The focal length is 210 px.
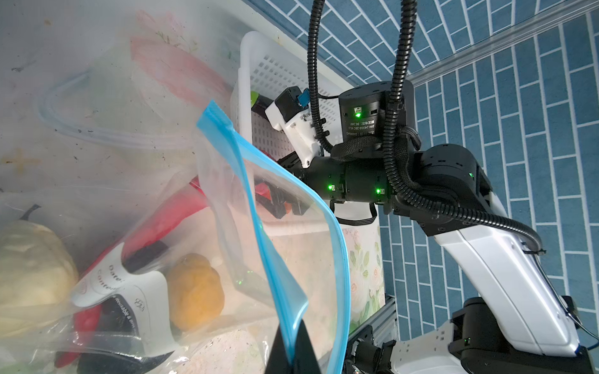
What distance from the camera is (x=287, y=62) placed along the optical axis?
13.97 inches

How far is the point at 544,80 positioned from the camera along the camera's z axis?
0.602 metres

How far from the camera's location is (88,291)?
178 mm

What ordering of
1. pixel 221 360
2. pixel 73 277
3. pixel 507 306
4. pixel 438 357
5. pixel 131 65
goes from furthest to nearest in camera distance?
pixel 438 357 → pixel 221 360 → pixel 131 65 → pixel 507 306 → pixel 73 277

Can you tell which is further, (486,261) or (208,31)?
(208,31)

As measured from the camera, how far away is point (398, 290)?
2.632 ft

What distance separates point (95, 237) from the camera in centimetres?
23.0

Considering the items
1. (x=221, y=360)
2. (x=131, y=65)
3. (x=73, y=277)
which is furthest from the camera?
(x=221, y=360)

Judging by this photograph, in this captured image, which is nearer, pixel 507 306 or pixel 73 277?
pixel 73 277

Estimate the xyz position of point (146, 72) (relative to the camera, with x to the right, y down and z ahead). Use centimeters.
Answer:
(-21.0, -14.6, 29.6)

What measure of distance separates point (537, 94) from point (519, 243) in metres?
0.629

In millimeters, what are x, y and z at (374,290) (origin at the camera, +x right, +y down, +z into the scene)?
(251, 324, 703)

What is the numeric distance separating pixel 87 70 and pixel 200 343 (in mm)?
350

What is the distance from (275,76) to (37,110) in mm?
293

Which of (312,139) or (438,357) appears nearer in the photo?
(312,139)

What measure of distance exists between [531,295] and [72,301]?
436 millimetres

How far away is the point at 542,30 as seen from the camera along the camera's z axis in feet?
1.999

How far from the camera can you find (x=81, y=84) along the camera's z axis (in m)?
0.244

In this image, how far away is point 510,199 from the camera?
62.2 cm

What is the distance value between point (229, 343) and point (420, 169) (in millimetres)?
357

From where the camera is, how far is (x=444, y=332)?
361mm

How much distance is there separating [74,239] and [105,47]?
0.218 m

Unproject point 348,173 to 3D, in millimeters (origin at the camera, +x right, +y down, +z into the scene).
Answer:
(54, -13, 246)
